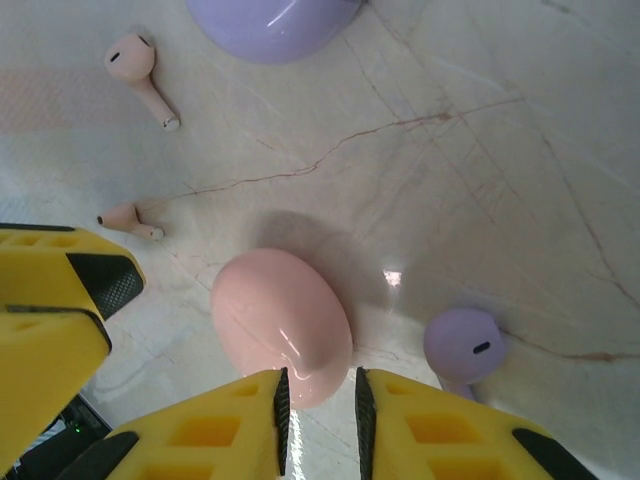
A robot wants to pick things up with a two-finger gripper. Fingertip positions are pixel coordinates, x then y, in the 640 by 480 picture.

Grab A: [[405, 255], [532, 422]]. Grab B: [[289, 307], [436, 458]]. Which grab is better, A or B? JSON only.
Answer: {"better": "A", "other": "misses"}

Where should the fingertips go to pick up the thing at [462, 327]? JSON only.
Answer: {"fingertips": [[396, 288], [550, 399]]}

